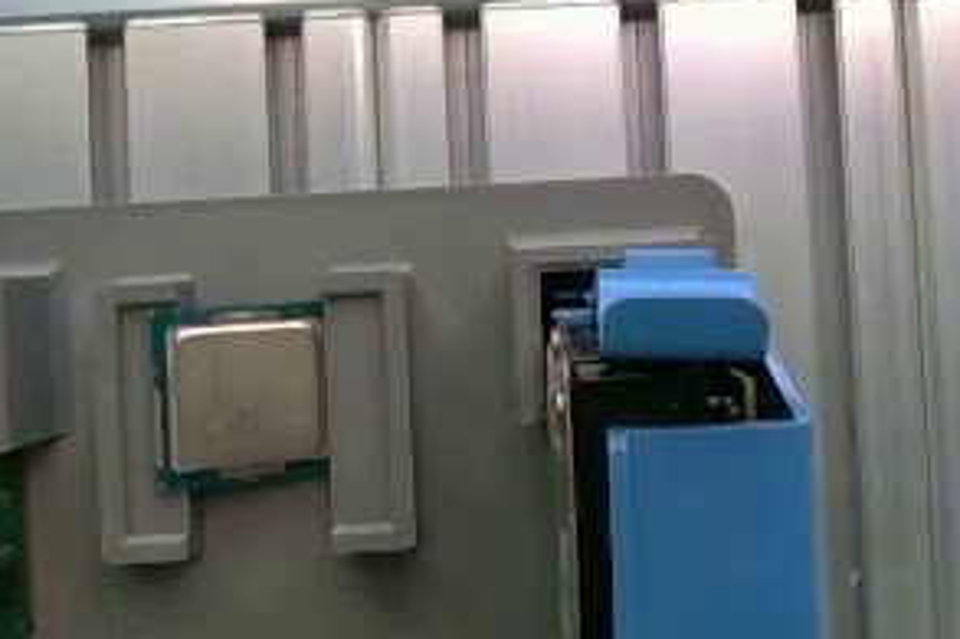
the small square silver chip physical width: 3 cm
